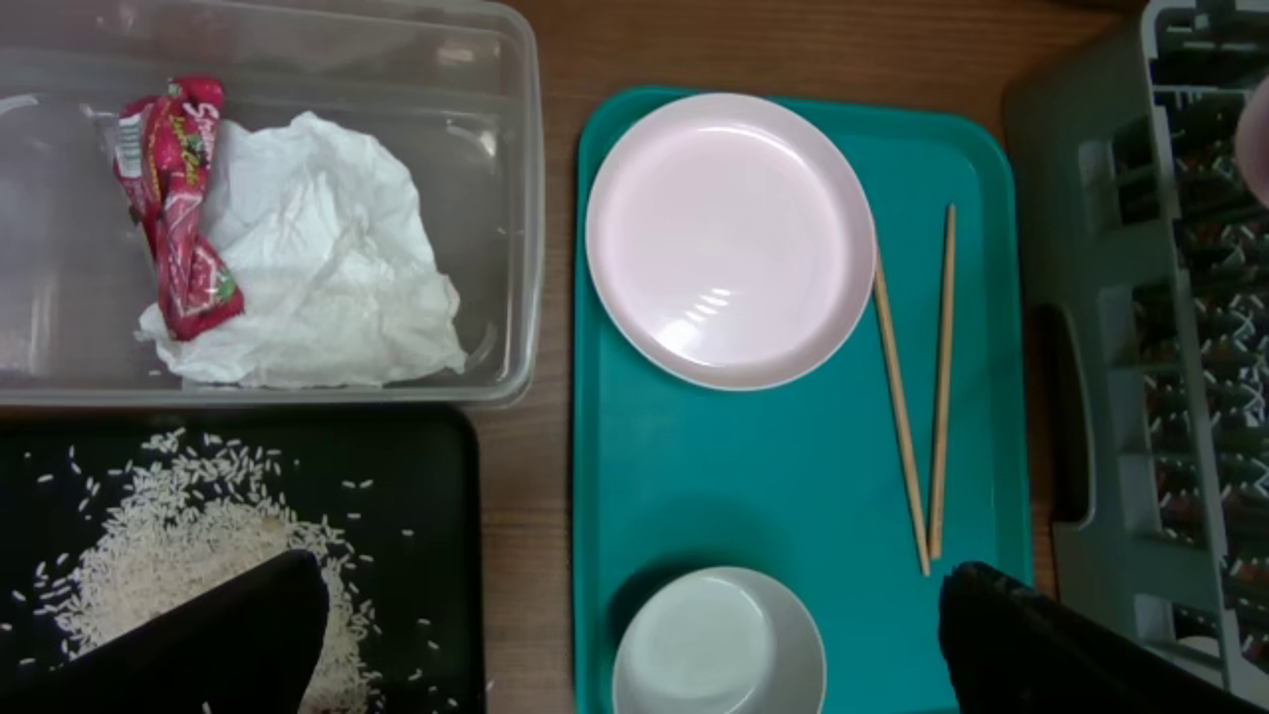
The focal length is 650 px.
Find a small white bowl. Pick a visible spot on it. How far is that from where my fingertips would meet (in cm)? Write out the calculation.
Where the fingertips would meet: at (630, 587), depth ≈ 9.5 cm
Small white bowl: at (720, 653), depth ≈ 39.0 cm
Forward = object depth - fingertip depth = 39.0 - 9.5 = 29.5 cm
Right of the fingertips ≈ 5.2 cm
Down from the fingertips ≈ 14.5 cm
Distance = √(forward² + right² + down²) = √(29.5² + 5.2² + 14.5²) = 33.3 cm
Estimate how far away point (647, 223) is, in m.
0.404
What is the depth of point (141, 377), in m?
0.345
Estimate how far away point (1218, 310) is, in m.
0.389
